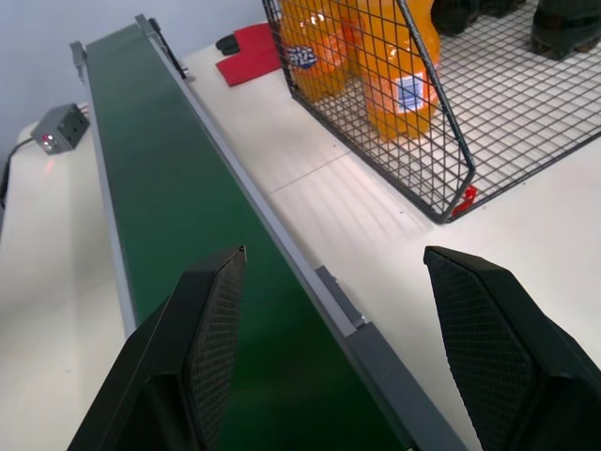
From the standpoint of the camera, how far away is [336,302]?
16.3 cm

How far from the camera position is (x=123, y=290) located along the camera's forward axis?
19.0cm

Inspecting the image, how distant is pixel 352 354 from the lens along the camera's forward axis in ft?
0.469

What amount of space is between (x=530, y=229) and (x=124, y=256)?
0.836 feet

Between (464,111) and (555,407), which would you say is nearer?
(555,407)

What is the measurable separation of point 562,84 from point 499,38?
0.112 m

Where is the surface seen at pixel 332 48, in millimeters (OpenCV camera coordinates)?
(31, -175, 359)

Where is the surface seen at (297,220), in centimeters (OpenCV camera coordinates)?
(-0.3, -0.6, 30.2)

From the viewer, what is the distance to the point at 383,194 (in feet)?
0.974

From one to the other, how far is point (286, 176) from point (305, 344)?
21.3cm

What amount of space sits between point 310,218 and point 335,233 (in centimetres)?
2.8

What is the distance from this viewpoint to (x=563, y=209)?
0.818 ft

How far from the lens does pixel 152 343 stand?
6.3 cm

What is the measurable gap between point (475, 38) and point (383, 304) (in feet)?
1.162

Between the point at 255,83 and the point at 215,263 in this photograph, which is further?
the point at 255,83

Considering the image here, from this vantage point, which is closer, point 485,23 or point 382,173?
point 382,173

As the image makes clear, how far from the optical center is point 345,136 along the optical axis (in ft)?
1.152

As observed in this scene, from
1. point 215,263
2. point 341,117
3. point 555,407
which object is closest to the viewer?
point 555,407

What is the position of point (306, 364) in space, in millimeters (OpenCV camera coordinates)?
(2, 53, 144)

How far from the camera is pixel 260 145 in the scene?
1.249ft

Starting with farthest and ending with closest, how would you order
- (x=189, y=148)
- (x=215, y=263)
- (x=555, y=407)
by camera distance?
(x=189, y=148)
(x=215, y=263)
(x=555, y=407)

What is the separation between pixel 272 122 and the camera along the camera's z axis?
401 mm

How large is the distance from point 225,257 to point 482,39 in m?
0.449
